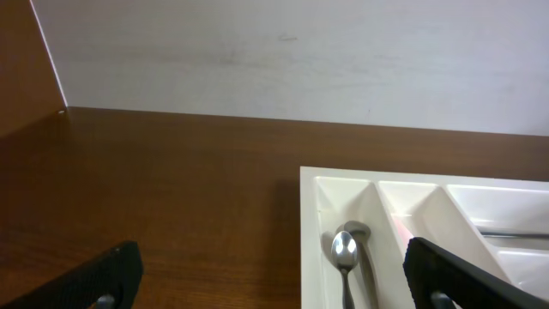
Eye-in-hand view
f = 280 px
Operator: Lateral offset direction of the spoon near [344, 249] relative to the TCP: left or right?
Robot: right
Operator: How far away along the pointing direction is the spoon near [344, 249] from the gripper fingertips?
Robot: 5.8 in
